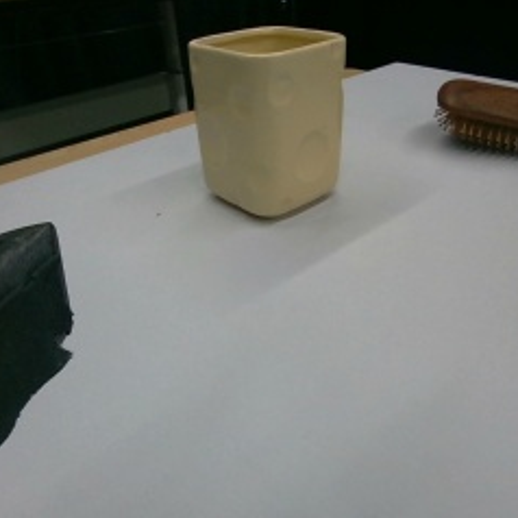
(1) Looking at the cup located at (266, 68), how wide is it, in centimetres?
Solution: 9.7 cm.
